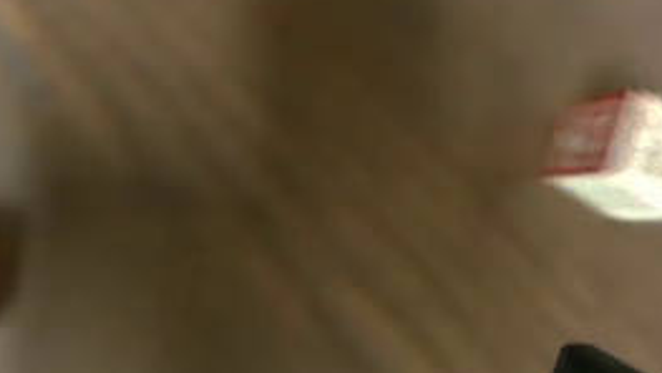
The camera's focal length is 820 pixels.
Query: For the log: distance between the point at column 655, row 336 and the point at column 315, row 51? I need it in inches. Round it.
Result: About 6 inches.
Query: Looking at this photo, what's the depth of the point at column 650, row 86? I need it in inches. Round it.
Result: It's 12 inches away.
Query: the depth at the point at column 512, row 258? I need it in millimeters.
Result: 283 millimeters or so.
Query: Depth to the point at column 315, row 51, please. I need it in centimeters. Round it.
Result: About 25 centimeters from the camera.
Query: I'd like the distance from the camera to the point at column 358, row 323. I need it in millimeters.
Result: I'd estimate 257 millimeters.
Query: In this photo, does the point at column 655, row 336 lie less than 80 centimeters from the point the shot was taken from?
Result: Yes
